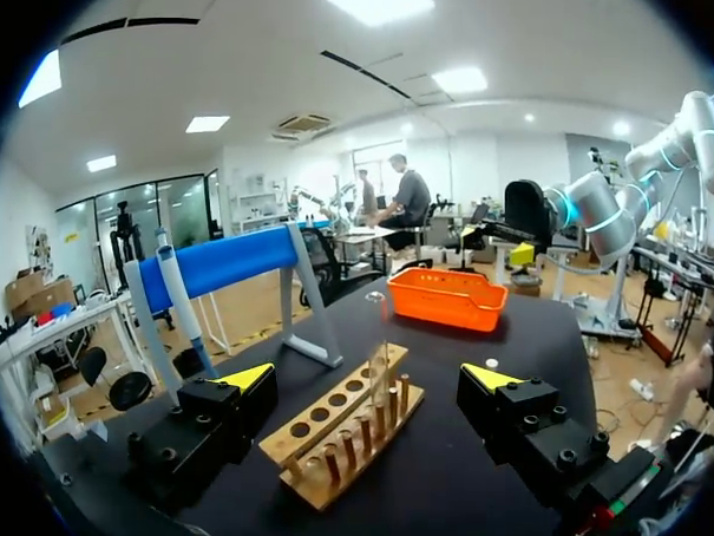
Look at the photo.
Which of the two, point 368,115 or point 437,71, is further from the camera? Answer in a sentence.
For point 368,115 versus point 437,71, the deeper object is point 368,115.

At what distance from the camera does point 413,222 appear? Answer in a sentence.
The camera sees point 413,222 at a depth of 9 ft.

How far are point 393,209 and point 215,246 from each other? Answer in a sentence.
The distance separating point 393,209 and point 215,246 is roughly 8 ft.

